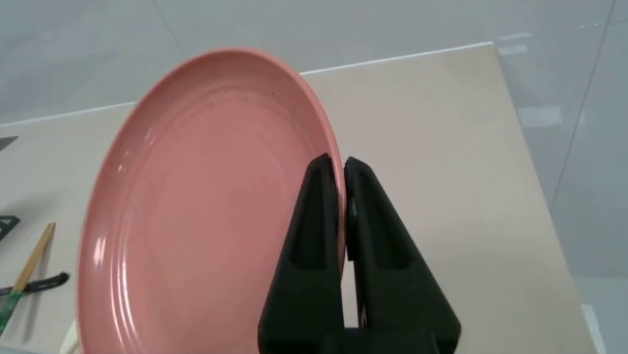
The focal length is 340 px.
[INFO] range to pixel (411, 9): 58 cm
[INFO] the pink plate near (208, 208) to pixel (261, 98) dist: 6 cm
[INFO] farther object (pixel (526, 29) | the pink plate near (208, 208)): pixel (526, 29)
[INFO] depth reading for pixel (447, 101): 45 cm
